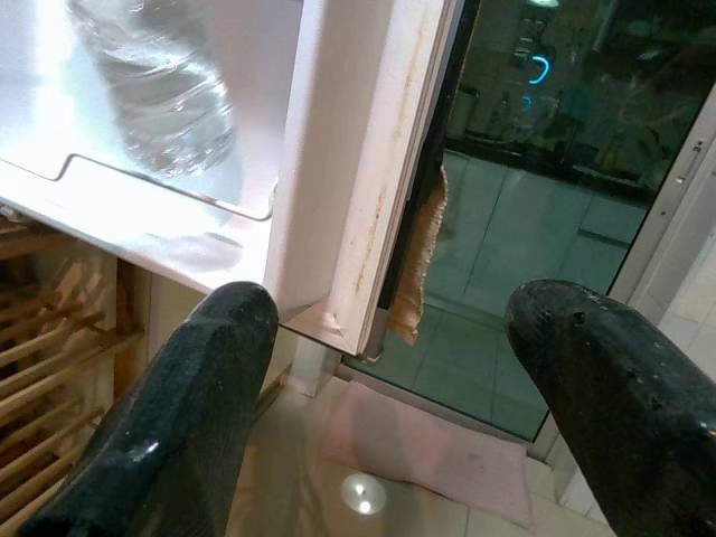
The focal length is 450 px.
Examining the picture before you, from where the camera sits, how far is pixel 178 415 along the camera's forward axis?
6.0 centimetres

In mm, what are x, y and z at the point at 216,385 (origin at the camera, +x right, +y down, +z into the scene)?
(-21, 18, 66)

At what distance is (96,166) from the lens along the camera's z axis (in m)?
0.371

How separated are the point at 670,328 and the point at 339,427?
0.750m

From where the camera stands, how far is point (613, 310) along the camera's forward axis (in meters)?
0.076

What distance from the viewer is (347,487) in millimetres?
982

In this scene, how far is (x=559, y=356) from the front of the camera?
0.079 meters

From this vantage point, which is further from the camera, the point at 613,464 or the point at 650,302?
the point at 650,302

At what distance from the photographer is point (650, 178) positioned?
1.015 metres

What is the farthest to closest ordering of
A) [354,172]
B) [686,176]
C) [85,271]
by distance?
1. [686,176]
2. [85,271]
3. [354,172]

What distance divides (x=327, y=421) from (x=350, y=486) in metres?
0.183

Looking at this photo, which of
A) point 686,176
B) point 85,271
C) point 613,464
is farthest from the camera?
point 686,176

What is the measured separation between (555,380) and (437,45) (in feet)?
0.937

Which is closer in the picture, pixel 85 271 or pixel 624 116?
pixel 85 271

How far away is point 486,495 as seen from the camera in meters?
1.021

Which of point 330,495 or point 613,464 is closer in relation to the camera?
point 613,464

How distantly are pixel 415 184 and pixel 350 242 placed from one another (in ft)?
0.234

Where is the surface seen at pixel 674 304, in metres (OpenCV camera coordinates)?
(0.600, 0.077, 0.858)

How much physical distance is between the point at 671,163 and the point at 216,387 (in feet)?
3.751

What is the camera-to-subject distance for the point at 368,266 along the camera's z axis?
1.117 feet

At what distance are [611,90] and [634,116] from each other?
8.0cm

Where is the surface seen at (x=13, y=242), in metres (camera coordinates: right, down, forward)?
(-0.341, -0.022, 0.446)

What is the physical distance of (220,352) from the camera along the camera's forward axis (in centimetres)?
7.0
